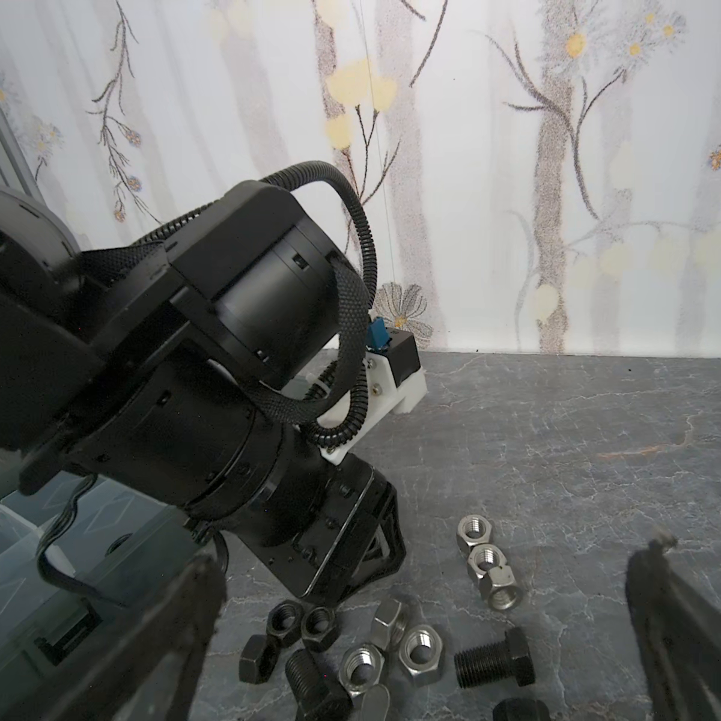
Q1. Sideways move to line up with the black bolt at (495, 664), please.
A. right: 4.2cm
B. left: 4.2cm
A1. A

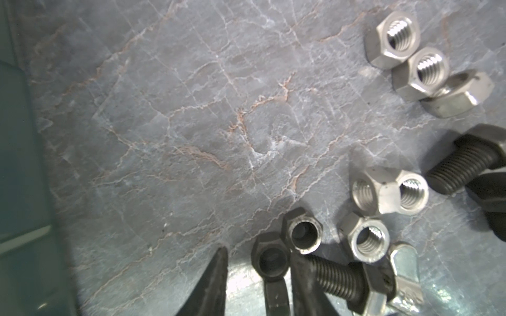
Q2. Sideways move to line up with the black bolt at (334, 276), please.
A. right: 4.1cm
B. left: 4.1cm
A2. A

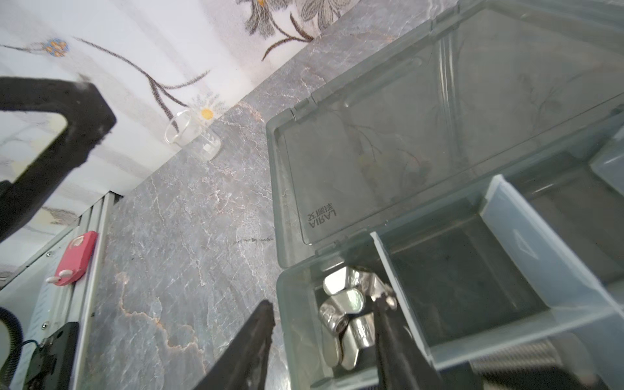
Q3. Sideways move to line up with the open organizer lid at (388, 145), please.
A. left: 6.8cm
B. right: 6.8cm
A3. B

